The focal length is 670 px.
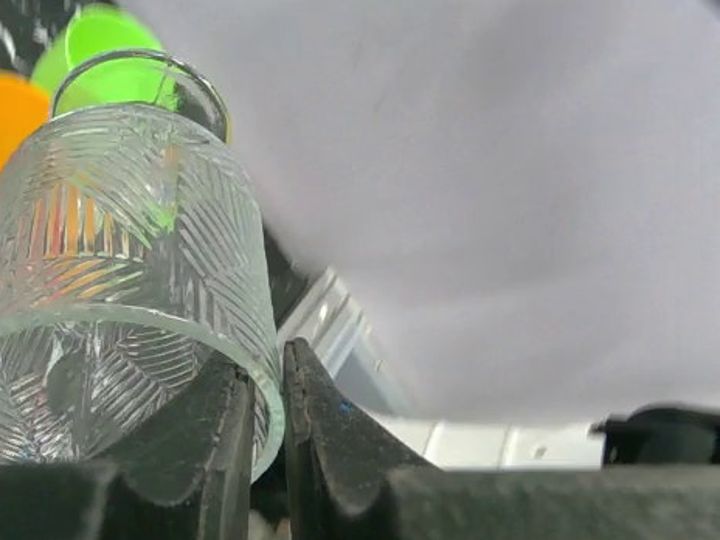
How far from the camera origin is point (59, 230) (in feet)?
0.405

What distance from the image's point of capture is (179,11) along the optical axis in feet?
2.200

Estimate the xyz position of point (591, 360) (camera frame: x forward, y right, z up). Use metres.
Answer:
(0.730, 0.238, -0.094)

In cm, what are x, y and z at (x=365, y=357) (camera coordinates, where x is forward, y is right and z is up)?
(82.3, 0.5, -10.6)

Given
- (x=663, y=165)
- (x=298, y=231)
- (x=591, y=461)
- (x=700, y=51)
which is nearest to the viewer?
(x=591, y=461)

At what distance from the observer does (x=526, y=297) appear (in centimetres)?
71.7

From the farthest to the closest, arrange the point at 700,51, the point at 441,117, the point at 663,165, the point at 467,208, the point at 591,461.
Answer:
the point at 467,208 > the point at 441,117 > the point at 663,165 > the point at 700,51 > the point at 591,461

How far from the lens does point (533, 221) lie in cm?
66.3

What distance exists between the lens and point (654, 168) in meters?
0.593

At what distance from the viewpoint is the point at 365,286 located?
0.791 metres

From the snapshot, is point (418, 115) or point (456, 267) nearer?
point (418, 115)

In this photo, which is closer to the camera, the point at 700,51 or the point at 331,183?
the point at 700,51

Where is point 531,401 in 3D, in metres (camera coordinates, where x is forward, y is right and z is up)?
(0.794, 0.193, -0.149)

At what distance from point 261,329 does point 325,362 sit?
25.12 inches

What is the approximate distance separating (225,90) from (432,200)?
0.247 metres

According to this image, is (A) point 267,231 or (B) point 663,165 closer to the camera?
(B) point 663,165

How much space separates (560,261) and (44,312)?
618 millimetres

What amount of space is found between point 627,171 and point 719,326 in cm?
17.7

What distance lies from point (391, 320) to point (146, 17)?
0.434 metres

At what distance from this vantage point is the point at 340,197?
2.390ft

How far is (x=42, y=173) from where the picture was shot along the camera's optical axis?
0.442 ft

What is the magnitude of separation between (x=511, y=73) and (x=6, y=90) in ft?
1.335

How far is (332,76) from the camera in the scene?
2.131ft
